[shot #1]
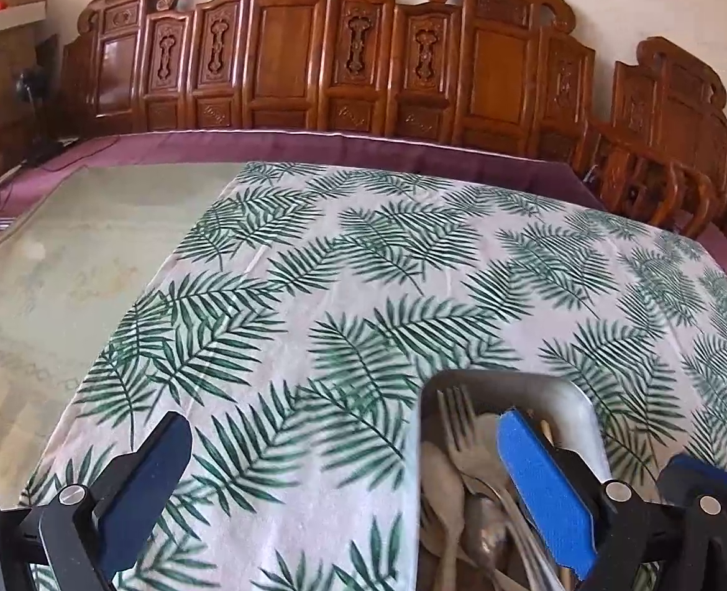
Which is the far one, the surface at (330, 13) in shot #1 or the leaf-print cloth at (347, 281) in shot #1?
The more distant is the surface at (330, 13) in shot #1.
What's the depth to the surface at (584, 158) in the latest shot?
Around 1.074 meters.
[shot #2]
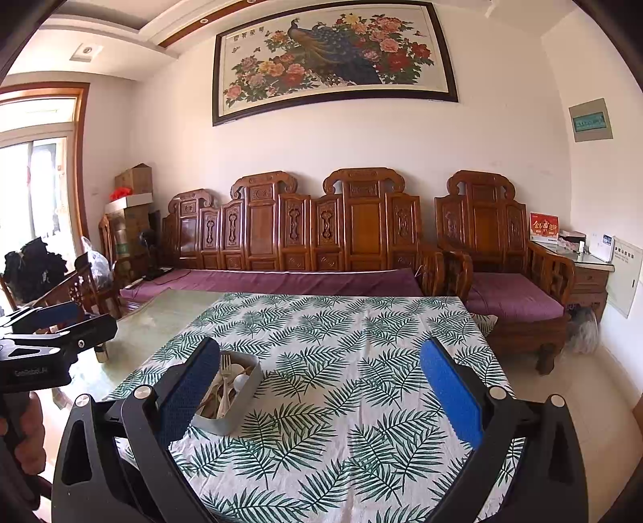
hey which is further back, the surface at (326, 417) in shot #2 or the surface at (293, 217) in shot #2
The surface at (293, 217) in shot #2.
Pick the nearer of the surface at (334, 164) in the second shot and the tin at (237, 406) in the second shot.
That would be the tin at (237, 406) in the second shot.
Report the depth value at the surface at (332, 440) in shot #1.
Close to 0.247 meters.
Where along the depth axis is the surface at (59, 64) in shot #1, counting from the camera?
Estimated at 1.049 meters.
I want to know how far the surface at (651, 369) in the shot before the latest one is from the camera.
About 0.312 meters from the camera.
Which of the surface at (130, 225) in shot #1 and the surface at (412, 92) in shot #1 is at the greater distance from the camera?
The surface at (412, 92) in shot #1 is the more distant one.
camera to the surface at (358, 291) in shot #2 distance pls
1.230 meters from the camera.
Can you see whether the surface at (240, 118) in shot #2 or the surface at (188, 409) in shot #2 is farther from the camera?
The surface at (240, 118) in shot #2.
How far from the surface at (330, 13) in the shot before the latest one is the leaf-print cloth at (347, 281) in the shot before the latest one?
approx 1.101 meters
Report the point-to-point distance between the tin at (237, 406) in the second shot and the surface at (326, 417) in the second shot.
Around 0.175 meters.
